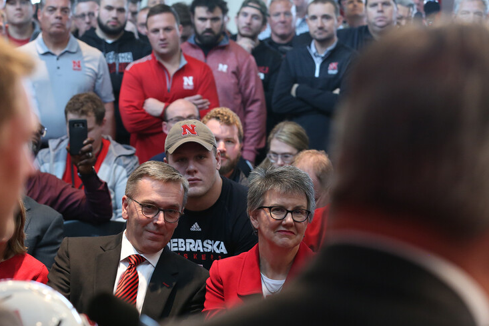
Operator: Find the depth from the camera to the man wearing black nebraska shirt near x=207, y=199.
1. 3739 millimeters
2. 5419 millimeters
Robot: 1
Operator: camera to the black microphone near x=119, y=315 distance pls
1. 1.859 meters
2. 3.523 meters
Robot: 1
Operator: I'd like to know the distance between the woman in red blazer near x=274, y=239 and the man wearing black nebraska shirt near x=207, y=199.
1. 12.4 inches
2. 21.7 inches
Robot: 2
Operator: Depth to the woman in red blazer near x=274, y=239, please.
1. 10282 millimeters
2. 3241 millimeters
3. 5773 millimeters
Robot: 2
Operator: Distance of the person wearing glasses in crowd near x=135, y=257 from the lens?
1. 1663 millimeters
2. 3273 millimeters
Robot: 2
